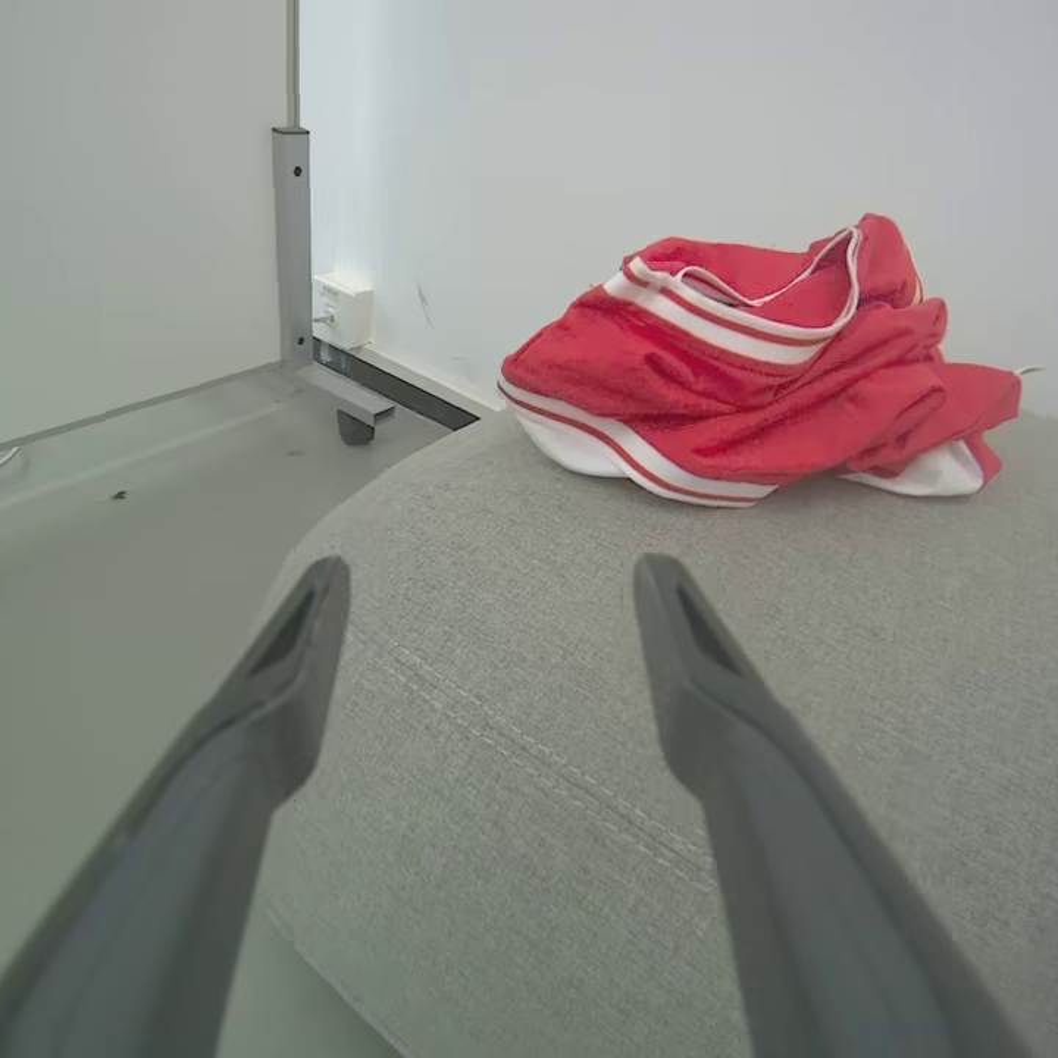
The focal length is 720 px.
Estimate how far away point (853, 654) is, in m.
0.27
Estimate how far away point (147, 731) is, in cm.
55.4
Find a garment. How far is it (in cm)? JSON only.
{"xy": [739, 372], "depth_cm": 28.9}
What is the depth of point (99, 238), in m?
0.74
